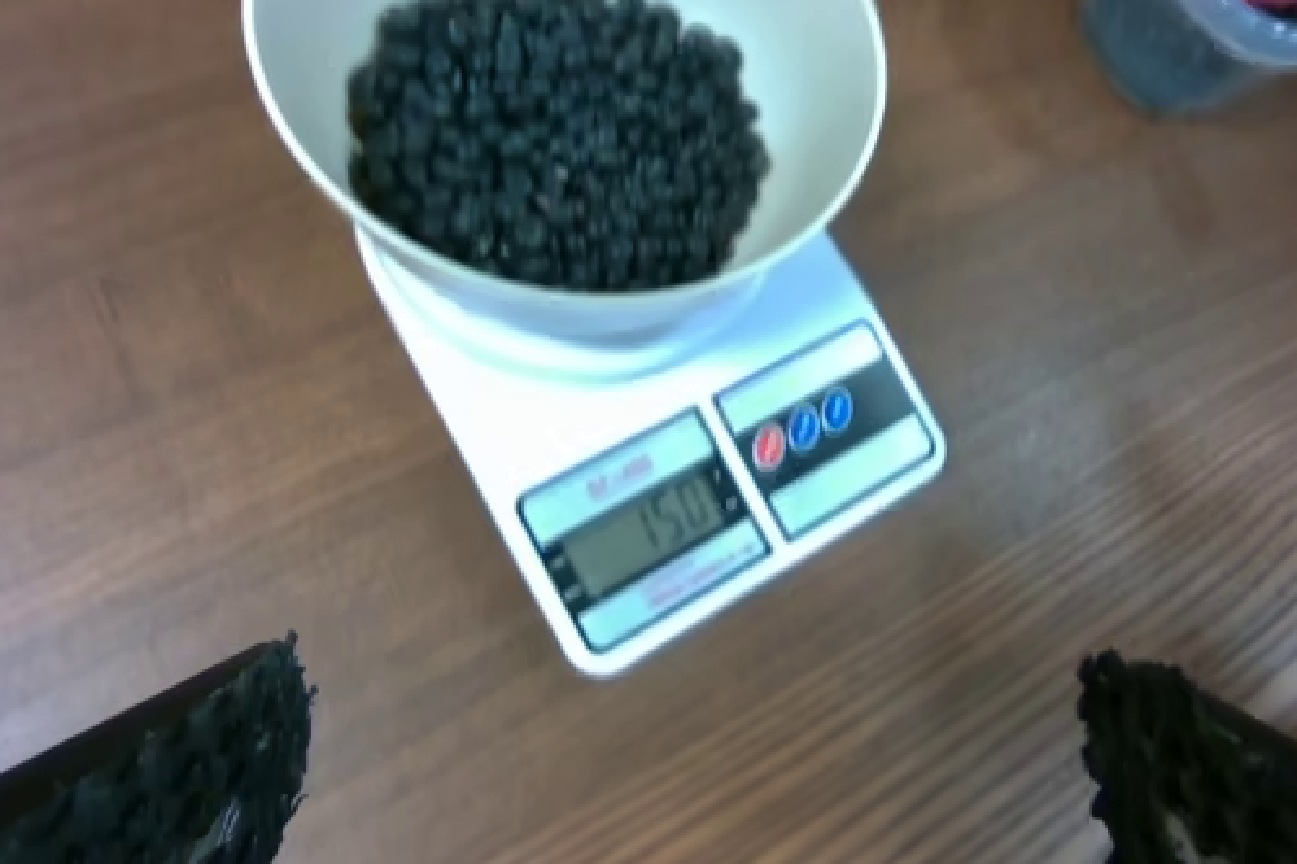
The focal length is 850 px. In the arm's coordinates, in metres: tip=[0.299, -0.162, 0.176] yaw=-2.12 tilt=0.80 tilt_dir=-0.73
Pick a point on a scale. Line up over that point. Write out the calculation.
Scale: at (885, 437)
Going straight down, the gripper lands at: (604, 687)
Offset right in the picture ≈ 0.093 m
Offset up in the picture ≈ 0.085 m
Picture right, in the arm's axes = (cos(yaw), sin(yaw)) = (cos(-2.12), sin(-2.12)) = (-0.522, -0.853)
Picture up, in the arm's axes = (-sin(yaw), cos(yaw)) = (0.853, -0.522)
Move = offset right × picture right + offset up × picture up = 0.093 × (-0.522, -0.853) + 0.085 × (0.853, -0.522) = (0.024, -0.124) m
New position = tip + move = (0.299, -0.162) + (0.024, -0.124) = (0.323, -0.286) m
Length of the move = √(0.024² + (-0.124)²) = 0.126 m
Lined up before the move (within 0.02 m)? 0.126 ≥ 0.02, so no
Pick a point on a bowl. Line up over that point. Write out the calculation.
Bowl: at (833, 110)
Going straight down, the gripper lands at: (604, 687)
Offset right in the picture ≈ 0.055 m
Offset up in the picture ≈ 0.166 m
Picture right, in the arm's axes = (cos(yaw), sin(yaw)) = (cos(-2.12), sin(-2.12)) = (-0.522, -0.853)
Picture up, in the arm's axes = (-sin(yaw), cos(yaw)) = (0.853, -0.522)
Move = offset right × picture right + offset up × picture up = 0.055 × (-0.522, -0.853) + 0.166 × (0.853, -0.522) = (0.113, -0.134) m
New position = tip + move = (0.299, -0.162) + (0.113, -0.134) = (0.412, -0.296) m
Length of the move = √(0.113² + (-0.134)²) = 0.175 m
Lined up before the move (within 0.02 m)? 0.175 ≥ 0.02, so no
